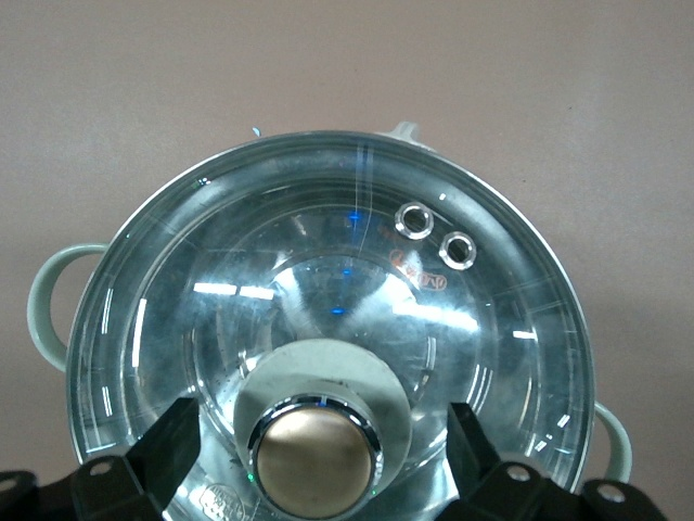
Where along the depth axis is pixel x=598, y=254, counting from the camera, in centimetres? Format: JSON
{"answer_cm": 31.2}
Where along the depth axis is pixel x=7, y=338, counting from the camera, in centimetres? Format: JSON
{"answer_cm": 33.5}
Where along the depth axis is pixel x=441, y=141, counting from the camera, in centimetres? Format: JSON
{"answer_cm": 30.9}
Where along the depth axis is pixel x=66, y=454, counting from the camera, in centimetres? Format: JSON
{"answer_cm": 34.1}
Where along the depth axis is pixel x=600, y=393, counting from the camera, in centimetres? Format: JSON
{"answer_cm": 32.0}
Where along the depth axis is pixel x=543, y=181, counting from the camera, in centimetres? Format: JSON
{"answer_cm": 30.9}
